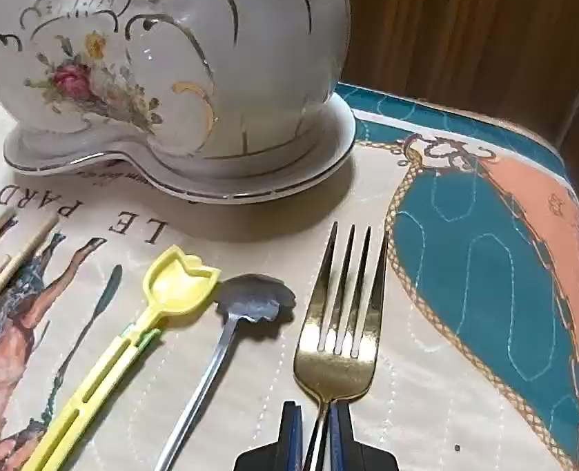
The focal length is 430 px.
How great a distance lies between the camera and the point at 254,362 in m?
0.13

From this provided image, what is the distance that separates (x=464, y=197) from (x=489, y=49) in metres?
0.86

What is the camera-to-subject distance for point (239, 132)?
0.14m

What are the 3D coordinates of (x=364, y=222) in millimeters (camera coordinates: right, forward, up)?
(31, 175, 6)

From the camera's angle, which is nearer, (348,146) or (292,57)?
(292,57)

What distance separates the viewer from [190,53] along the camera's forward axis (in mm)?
116

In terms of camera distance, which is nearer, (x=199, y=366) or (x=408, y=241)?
(x=199, y=366)

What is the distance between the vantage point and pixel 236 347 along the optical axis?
137mm

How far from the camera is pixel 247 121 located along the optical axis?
0.14 metres

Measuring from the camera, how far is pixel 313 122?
0.538 ft

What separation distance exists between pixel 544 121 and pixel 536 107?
0.144 ft

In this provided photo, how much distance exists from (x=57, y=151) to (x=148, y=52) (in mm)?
91

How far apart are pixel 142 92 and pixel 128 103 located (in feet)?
0.05

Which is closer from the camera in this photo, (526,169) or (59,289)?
(59,289)

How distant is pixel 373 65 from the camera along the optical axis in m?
0.99

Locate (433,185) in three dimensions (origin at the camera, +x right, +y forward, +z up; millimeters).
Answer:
(66, 190, 25)

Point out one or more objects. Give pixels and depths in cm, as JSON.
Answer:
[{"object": "yellow plastic utensil", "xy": [96, 390], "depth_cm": 12.0}, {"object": "gold fork", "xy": [341, 328], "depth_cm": 14.0}, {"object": "silver spoon", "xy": [207, 376], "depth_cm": 12.9}, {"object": "white two-pot ceramic utensil holder", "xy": [179, 65], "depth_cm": 11.9}]

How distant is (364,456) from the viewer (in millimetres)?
88
